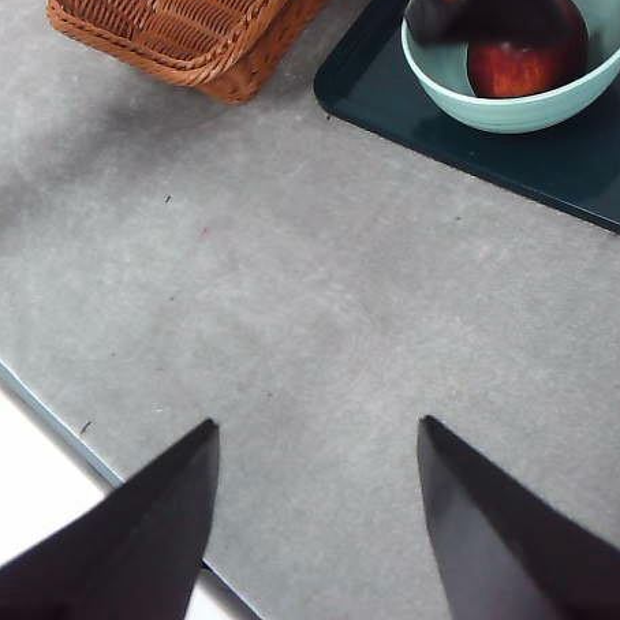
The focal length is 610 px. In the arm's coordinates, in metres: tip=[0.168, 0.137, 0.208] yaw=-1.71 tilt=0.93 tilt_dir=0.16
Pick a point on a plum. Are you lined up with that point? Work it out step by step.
Plum: at (510, 63)
Where the gripper would land if lowered straight down: (462, 545)
Gap right in the picture ≈ 0.055 m
Gap up in the picture ≈ 0.221 m
Picture right, in the arm's axes = (cos(yaw), sin(yaw)) = (cos(-1.71), sin(-1.71)) = (-0.139, -0.990)
Picture up, in the arm's axes = (-sin(yaw), cos(yaw)) = (0.990, -0.139)
Move = gap right × picture right + gap up × picture up = 0.055 × (-0.139, -0.990) + 0.221 × (0.990, -0.139) = (0.211, -0.085) m
Target = tip + move = (0.168, 0.137) + (0.211, -0.085) = (0.379, 0.052) m
Distance to move = √(0.211² + (-0.085)²) = 0.227 m
Lined up (within 0.02 m)? 0.227 ≥ 0.02, so no
